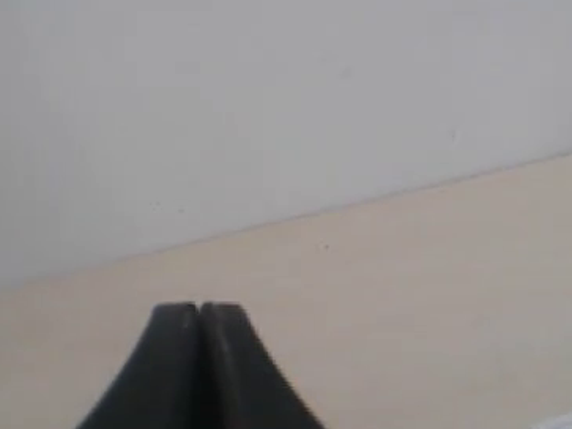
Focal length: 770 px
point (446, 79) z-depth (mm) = 673
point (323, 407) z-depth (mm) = 478
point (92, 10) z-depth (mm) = 579
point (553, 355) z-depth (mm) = 485
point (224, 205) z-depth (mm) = 686
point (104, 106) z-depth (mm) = 619
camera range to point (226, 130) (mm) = 652
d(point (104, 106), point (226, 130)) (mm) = 104
